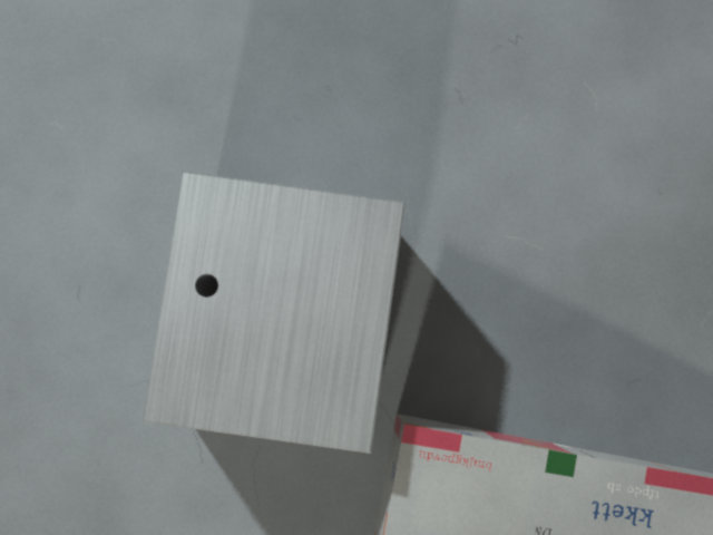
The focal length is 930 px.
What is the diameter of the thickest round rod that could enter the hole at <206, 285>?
Around 0.6 centimeters
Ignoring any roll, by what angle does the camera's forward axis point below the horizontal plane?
Around 85 deg
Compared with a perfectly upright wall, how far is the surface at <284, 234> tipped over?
Around 90 deg
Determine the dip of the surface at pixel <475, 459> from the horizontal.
Around 11 deg
